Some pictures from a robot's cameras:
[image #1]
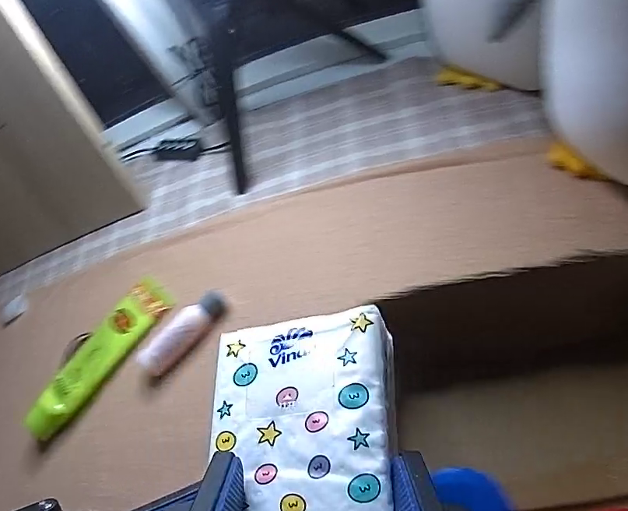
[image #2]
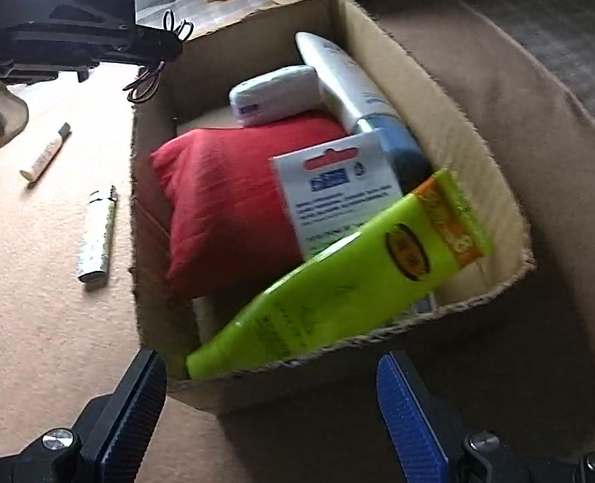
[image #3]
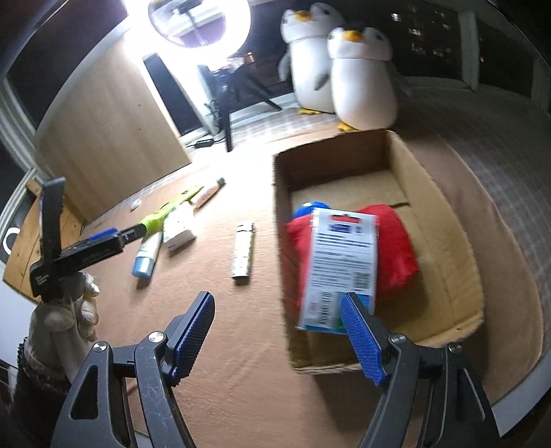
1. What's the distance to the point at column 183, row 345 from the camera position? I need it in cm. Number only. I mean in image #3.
7.0
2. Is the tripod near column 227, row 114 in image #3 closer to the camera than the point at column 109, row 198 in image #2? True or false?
false
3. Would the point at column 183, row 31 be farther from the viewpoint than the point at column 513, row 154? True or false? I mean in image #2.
true
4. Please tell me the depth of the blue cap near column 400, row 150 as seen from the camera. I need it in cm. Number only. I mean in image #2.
22.1
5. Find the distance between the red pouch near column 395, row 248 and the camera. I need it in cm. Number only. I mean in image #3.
17.4
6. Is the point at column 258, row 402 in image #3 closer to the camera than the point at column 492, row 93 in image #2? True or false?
true
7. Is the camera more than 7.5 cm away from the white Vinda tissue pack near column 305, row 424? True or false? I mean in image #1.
true
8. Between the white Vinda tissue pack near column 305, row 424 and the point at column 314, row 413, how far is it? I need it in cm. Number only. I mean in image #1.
0.4
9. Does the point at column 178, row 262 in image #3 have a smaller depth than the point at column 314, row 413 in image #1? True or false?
false
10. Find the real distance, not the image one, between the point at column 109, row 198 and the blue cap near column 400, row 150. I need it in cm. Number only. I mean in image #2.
21.6
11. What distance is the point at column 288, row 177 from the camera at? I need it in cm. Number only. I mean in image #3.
29.7
